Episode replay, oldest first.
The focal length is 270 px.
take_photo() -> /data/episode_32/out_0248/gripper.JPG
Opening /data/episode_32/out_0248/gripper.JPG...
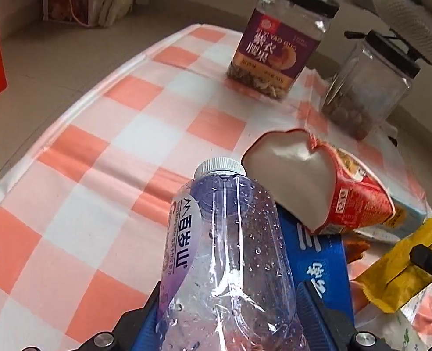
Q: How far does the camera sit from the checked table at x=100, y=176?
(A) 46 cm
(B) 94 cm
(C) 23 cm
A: C
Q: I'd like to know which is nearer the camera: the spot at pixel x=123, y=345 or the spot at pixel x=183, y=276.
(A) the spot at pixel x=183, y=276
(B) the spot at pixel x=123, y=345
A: B
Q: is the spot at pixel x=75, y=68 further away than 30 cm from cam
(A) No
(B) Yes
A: B
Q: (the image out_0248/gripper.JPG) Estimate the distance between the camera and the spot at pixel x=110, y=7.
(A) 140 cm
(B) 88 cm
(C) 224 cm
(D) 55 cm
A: B
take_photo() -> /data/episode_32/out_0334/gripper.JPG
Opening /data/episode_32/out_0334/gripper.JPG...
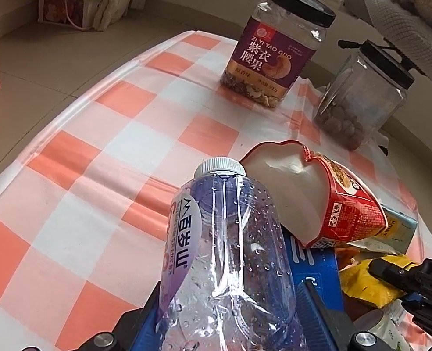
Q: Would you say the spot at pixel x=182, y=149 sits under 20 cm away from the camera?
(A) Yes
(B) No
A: B
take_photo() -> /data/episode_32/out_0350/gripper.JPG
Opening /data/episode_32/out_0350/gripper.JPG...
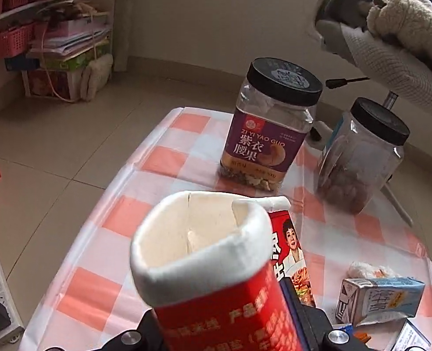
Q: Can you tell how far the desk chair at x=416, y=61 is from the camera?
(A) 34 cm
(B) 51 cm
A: A
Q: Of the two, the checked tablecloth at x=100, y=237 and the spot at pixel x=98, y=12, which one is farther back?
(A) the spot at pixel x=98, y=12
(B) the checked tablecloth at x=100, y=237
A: A
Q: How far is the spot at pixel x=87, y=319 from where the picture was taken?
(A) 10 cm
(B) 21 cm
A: B
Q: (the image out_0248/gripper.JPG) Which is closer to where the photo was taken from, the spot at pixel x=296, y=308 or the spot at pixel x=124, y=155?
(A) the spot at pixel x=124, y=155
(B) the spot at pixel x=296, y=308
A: B
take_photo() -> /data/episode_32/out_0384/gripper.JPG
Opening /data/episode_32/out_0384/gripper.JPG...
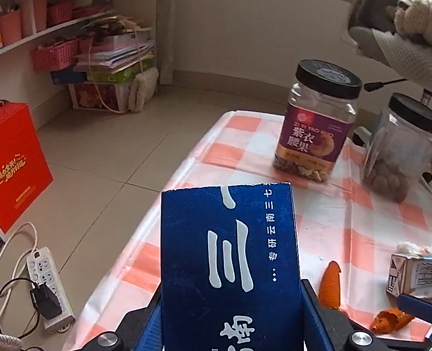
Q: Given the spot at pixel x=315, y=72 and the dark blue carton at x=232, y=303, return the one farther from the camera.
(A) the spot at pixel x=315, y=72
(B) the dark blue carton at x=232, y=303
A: A
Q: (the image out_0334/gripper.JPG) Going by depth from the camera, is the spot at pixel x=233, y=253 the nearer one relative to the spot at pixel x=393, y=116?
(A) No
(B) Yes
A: B
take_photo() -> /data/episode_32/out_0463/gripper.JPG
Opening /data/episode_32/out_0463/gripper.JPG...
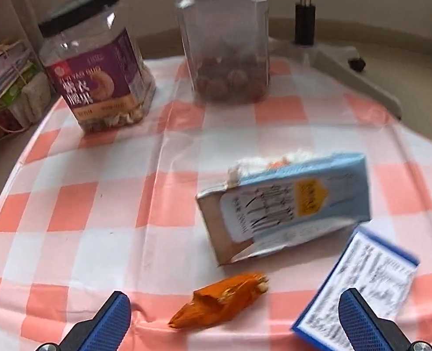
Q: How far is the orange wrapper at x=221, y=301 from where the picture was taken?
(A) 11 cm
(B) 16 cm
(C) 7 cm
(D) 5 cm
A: B
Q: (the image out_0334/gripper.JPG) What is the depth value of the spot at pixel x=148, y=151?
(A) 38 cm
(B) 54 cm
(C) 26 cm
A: C
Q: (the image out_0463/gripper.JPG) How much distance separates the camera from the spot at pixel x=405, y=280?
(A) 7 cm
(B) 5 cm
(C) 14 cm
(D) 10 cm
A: C
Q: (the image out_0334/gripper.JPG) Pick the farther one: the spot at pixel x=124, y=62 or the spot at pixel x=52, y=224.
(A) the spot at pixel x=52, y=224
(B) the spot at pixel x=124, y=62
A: B
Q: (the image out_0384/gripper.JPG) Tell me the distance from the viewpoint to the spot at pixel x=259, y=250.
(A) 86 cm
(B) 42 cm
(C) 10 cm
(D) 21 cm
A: C
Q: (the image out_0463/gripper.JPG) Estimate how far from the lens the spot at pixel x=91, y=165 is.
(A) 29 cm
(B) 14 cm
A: A
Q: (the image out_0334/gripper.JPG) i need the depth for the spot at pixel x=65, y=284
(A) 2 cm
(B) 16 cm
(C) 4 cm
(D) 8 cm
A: B
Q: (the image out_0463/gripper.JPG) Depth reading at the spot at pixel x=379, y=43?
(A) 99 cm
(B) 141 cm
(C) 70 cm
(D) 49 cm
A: A
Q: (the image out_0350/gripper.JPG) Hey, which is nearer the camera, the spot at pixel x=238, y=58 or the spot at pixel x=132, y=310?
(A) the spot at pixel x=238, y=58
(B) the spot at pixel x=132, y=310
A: B
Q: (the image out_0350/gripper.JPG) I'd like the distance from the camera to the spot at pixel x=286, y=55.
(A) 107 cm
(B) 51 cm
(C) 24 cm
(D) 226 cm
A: A
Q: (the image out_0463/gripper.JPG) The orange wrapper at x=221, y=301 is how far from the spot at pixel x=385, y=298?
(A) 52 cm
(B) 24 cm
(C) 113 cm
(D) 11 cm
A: D
